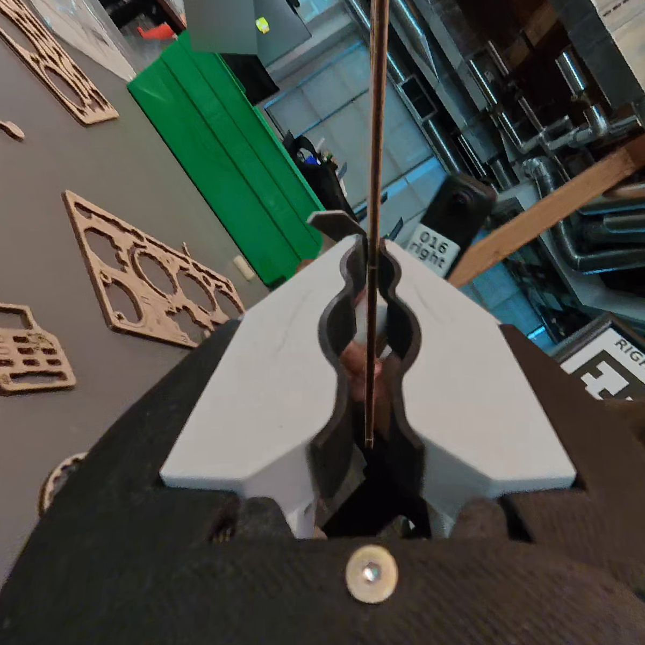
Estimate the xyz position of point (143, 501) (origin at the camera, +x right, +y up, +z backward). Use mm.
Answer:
(-24, -25, -68)

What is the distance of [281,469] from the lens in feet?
0.229

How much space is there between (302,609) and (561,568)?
0.030m

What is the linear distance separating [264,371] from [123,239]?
0.216 m

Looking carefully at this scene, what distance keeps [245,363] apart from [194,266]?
275mm

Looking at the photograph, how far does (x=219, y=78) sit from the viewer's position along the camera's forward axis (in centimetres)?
45.4

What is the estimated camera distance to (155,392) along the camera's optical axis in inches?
3.33

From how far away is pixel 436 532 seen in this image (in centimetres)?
39.7

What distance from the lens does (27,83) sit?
11.06 inches

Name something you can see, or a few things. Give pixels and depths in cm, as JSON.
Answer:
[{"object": "sheet", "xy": [375, 126], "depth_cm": 10.8}, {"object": "green bin", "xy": [225, 149], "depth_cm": 47.2}]

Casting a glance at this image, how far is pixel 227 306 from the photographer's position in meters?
0.358

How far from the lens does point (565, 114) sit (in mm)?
3767

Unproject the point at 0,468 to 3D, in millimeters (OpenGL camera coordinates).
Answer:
(-86, -38, -136)

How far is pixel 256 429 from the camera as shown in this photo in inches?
2.97
